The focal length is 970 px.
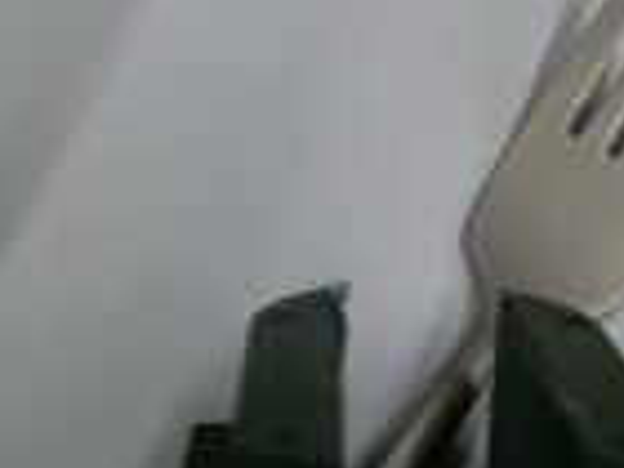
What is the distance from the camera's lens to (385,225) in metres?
0.13

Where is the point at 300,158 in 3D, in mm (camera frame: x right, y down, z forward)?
(-1, -10, 132)

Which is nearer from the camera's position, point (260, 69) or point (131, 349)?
point (131, 349)

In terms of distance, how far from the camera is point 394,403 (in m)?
0.11

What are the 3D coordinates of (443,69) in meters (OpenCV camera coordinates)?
(0.019, -0.023, 0.139)

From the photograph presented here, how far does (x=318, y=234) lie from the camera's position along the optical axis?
12.6cm

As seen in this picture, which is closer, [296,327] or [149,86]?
[296,327]

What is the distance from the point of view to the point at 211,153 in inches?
5.21

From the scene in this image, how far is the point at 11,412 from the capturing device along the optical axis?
0.375 feet

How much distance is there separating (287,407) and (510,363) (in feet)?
0.07

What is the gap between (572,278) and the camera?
117 mm

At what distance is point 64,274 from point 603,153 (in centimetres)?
7.3

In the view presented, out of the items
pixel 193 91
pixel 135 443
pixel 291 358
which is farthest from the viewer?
pixel 193 91

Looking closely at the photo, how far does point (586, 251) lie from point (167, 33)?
0.219 feet

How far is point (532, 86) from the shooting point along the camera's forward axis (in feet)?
0.45

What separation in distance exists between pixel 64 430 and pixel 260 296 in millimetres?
29

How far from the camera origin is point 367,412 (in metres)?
0.11

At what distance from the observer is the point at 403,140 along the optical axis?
13.3cm

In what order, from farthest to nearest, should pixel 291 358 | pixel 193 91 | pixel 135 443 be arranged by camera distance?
pixel 193 91 → pixel 135 443 → pixel 291 358

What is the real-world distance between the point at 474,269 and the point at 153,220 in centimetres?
4.2

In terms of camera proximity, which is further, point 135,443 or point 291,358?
point 135,443

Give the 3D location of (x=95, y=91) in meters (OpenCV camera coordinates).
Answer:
(-0.030, -0.020, 0.138)
